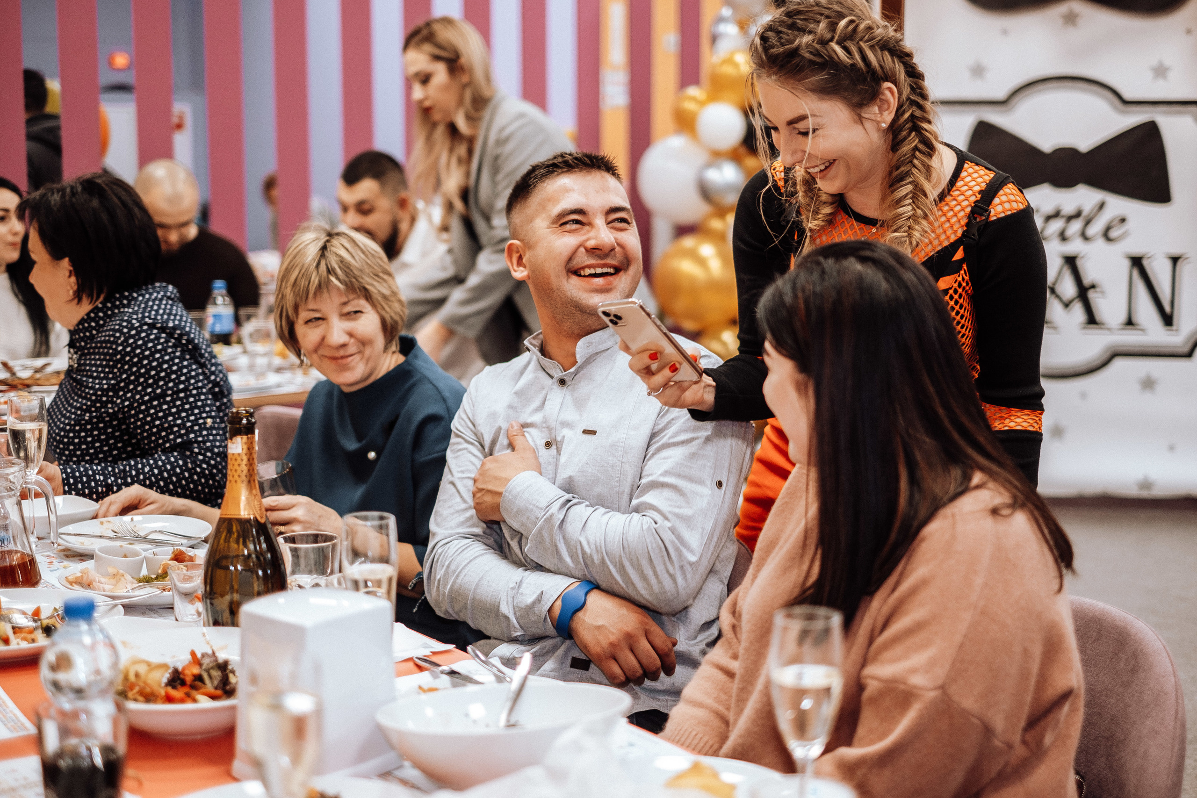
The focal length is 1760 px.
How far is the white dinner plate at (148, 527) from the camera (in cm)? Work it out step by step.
Edges: (60, 537), (211, 529)
Real size ~ 22.3 cm
Size in the image = sqrt((211 - 60)**2 + (537 - 529)**2) = 151 px
Distance from the camera = focal length * real size / size in the image = 1760 * 22.3 / 151 = 259.9 cm
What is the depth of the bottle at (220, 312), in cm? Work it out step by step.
Edges: (218, 279), (222, 343)
Real size ~ 16.2 cm
Size in the image = sqrt((222 - 218)**2 + (343 - 279)**2) = 64 px
Distance from the camera = focal length * real size / size in the image = 1760 * 16.2 / 64 = 445.5 cm
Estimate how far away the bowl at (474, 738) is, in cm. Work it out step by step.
Edges: (385, 738), (630, 698)
Real size ~ 23.4 cm
Size in the image = sqrt((630 - 385)**2 + (738 - 698)**2) = 248 px
Distance from the camera = focal length * real size / size in the image = 1760 * 23.4 / 248 = 166.1 cm
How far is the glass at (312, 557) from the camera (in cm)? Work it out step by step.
Edges: (277, 540), (339, 540)
Real size ~ 8.0 cm
Size in the image = 339 - 277 = 62 px
Distance from the camera = focal length * real size / size in the image = 1760 * 8.0 / 62 = 227.1 cm
